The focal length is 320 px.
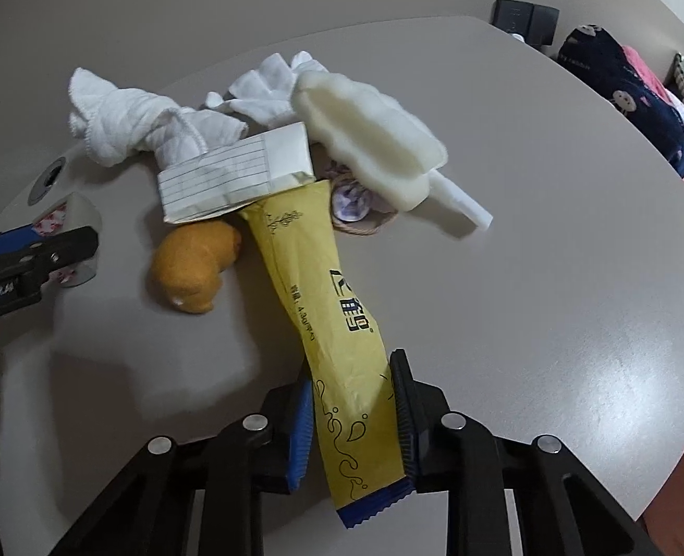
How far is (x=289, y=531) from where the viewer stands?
0.100 metres

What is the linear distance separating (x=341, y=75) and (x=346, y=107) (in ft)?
0.061

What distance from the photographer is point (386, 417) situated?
97 millimetres

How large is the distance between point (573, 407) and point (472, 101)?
223 mm

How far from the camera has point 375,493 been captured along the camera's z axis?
0.294ft

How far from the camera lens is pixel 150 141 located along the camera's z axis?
175 millimetres

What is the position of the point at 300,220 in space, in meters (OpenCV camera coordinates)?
(-0.017, -0.023, 0.128)

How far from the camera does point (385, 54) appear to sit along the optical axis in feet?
0.825

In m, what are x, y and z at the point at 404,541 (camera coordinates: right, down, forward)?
(0.024, 0.106, 0.095)

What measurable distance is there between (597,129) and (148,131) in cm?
36.7

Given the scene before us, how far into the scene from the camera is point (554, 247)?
14.8 cm

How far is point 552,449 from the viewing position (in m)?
0.058

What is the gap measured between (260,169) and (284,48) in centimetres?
23.8

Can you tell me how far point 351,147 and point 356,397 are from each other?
0.343 feet

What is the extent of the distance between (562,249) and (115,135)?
0.947ft

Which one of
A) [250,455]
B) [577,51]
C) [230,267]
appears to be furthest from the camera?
[577,51]

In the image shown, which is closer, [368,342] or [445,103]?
[368,342]

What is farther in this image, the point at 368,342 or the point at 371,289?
the point at 371,289

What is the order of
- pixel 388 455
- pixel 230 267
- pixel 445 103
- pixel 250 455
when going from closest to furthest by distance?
pixel 250 455, pixel 388 455, pixel 230 267, pixel 445 103

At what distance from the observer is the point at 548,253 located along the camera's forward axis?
14.7 centimetres

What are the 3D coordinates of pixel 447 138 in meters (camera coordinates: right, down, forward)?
(0.068, -0.092, 0.189)

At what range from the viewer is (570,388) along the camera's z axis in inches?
4.54

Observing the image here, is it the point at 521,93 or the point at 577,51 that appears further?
the point at 577,51
